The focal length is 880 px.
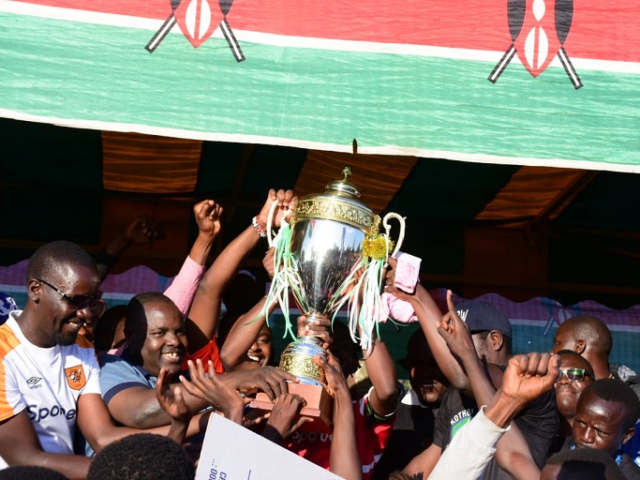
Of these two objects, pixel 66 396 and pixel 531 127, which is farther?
pixel 531 127

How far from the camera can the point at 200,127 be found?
13.0ft

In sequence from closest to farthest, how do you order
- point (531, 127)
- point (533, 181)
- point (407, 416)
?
point (531, 127) < point (407, 416) < point (533, 181)

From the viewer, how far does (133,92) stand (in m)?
3.96

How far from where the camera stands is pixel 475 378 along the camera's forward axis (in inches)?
138

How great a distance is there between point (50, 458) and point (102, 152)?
261 cm

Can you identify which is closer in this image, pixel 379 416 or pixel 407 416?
pixel 379 416

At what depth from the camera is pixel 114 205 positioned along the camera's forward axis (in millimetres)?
6065

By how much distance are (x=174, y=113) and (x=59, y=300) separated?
1.02 m

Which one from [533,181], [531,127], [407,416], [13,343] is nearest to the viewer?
[13,343]

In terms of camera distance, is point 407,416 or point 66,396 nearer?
point 66,396

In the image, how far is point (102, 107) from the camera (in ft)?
12.9

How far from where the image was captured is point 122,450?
211 centimetres

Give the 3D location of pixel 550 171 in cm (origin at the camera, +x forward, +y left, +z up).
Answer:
(555, -146, 44)

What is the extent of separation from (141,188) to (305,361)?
108 inches

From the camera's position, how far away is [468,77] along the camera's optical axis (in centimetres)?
416

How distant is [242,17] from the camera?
409 centimetres

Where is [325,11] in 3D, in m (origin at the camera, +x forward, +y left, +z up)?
(4.17, -0.03, 1.08)

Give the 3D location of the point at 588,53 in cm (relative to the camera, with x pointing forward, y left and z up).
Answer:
(420, -129, 89)

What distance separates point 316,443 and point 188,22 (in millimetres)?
2001

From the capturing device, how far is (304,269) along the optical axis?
3.87m

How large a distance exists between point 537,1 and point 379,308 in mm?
1691

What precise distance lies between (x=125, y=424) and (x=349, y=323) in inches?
42.4
